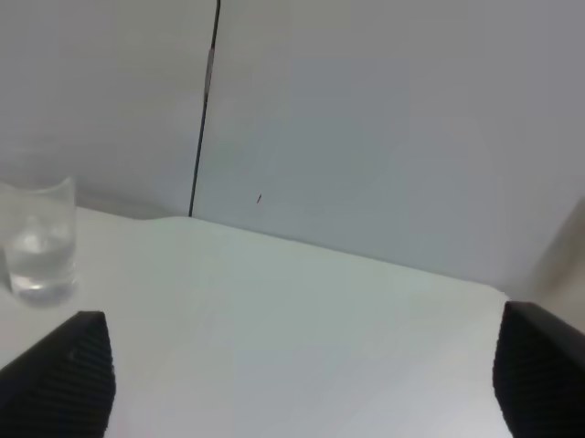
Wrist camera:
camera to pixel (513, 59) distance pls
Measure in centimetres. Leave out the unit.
53.5
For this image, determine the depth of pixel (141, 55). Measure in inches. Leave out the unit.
21.0
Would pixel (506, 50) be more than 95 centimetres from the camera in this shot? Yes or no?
No.
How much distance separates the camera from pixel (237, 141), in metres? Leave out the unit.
0.600
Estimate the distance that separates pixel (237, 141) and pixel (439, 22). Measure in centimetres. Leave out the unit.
23.3
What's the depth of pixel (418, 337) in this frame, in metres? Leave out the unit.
0.593
